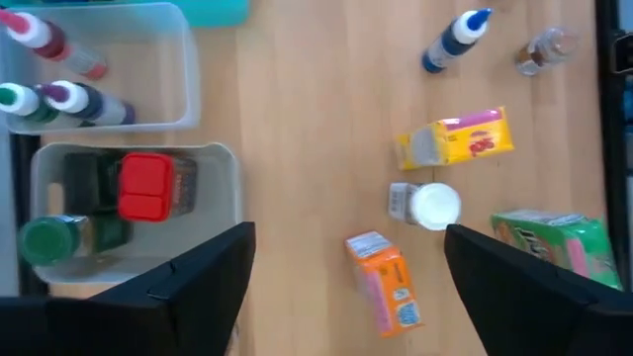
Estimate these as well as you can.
Of the small bottle seen at (550,48) and the white cap seen at (436,202), the more distant from the viewpoint is the small bottle.
From the image, the width of the white cap seen at (436,202) is estimated at 4.7 centimetres.
In reality, the small bottle seen at (550,48) is 3.8 centimetres wide.
